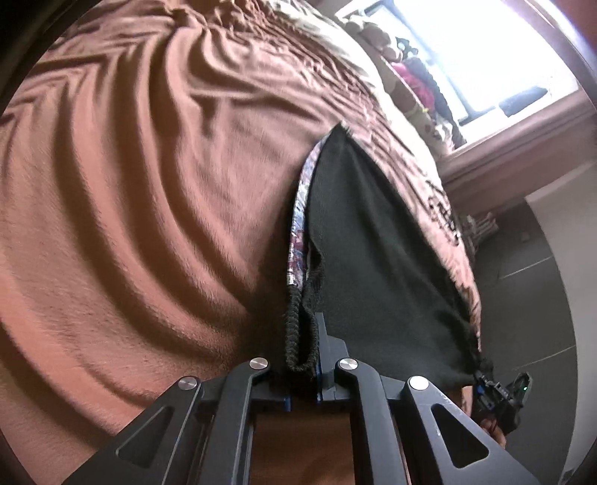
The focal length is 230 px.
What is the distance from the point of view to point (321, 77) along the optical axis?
406mm

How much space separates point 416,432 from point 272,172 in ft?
0.687

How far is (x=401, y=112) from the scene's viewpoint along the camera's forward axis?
111.1cm

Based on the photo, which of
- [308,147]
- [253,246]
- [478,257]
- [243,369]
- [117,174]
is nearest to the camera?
[243,369]

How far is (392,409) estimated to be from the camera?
6.3 cm

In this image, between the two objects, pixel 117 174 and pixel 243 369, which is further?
pixel 117 174

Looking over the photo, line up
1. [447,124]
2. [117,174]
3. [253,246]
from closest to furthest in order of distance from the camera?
[117,174] < [253,246] < [447,124]

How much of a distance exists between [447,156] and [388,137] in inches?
43.80

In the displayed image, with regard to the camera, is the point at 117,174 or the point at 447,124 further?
the point at 447,124

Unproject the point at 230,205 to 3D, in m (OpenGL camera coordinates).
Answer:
(-0.051, 0.038, -0.157)

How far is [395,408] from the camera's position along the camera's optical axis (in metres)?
0.062

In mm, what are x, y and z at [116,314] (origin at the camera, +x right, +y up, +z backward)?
(-91, -28, -82)

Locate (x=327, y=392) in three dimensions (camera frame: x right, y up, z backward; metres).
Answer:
(0.009, -0.045, -0.067)

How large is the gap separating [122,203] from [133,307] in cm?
5.9

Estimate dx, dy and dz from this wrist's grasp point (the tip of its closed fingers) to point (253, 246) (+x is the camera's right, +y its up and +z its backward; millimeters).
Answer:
(-33, 43, -28)

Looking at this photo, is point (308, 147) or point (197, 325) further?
point (308, 147)

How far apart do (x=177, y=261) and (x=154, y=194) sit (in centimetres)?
4.5

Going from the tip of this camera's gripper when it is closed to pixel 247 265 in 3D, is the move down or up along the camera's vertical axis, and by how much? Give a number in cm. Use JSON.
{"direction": "up", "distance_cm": 3.0}

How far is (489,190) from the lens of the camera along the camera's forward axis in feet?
3.939

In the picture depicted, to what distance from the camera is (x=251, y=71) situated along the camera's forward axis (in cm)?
21.3

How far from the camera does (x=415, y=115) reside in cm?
111.1

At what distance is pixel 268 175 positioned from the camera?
0.640ft

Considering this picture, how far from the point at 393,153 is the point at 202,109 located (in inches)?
17.53

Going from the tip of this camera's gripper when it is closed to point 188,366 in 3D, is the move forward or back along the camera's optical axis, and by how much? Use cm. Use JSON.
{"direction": "back", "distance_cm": 3.1}

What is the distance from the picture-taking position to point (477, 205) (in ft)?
4.331

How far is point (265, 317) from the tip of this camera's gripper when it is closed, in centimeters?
2.6
